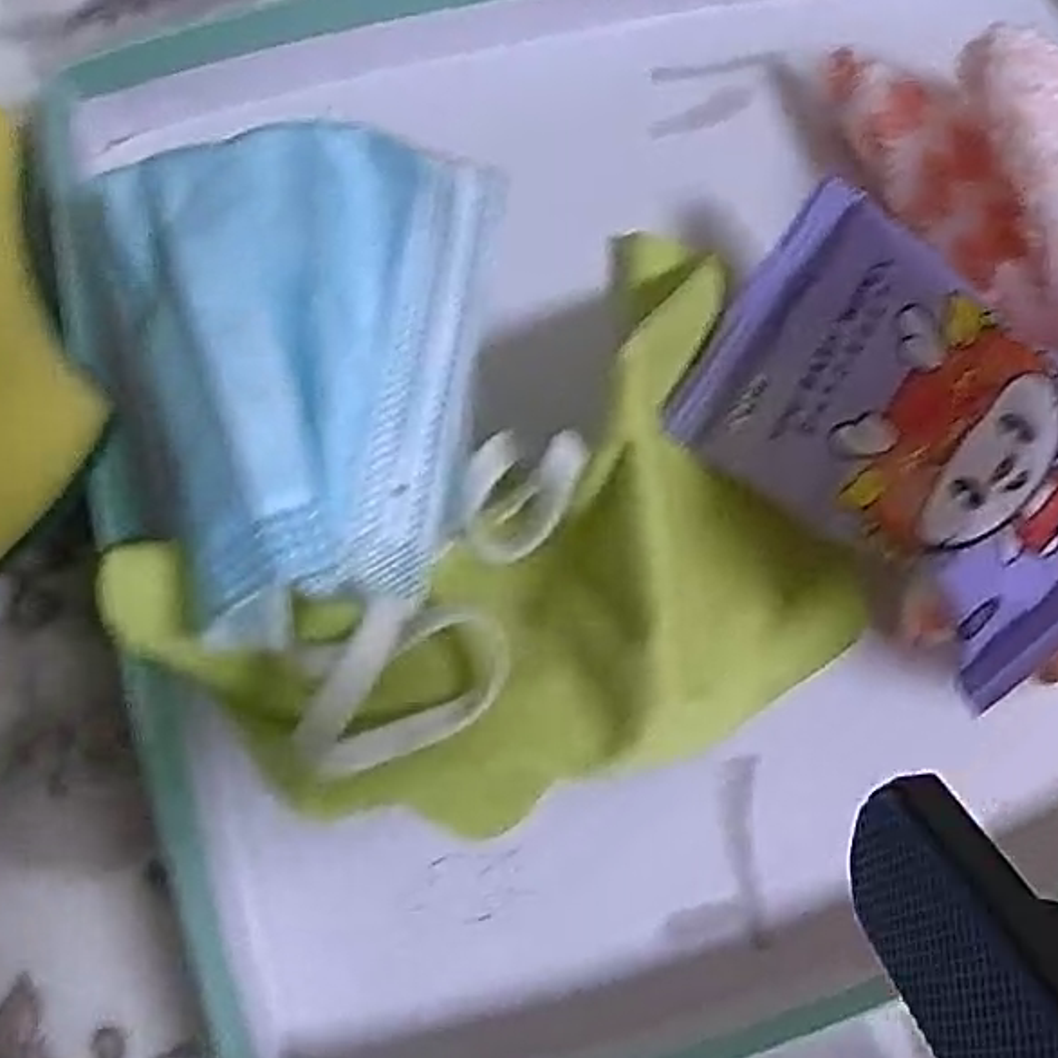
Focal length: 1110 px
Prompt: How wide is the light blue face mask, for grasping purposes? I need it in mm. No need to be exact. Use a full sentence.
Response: From the image, the width of the light blue face mask is estimated at 64 millimetres.

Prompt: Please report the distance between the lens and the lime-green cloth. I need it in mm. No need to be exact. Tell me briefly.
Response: The depth of the lime-green cloth is 190 millimetres.

